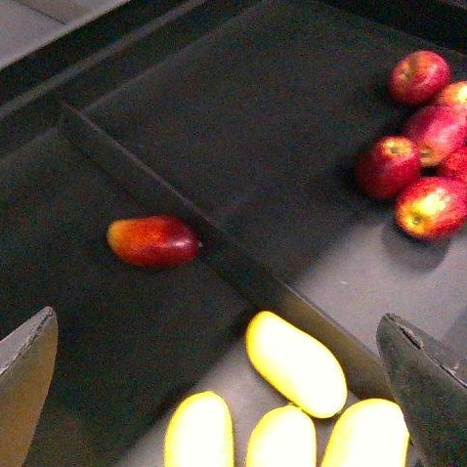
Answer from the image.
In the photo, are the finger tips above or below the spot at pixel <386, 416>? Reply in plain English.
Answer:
The finger tips appear above the spot at pixel <386, 416> in the photo.
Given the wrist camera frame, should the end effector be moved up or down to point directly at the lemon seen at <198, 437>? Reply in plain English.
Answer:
In the camera picture, the jaws need to travel toward the lemon seen at <198, 437> by going down.
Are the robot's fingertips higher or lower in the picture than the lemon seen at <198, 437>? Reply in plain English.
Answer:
The robot's fingertips are higher in the picture.
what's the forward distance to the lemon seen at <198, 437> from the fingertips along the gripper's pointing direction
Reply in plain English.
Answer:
To be level with the lemon seen at <198, 437>, the gripper must still advance 14.4 cm.
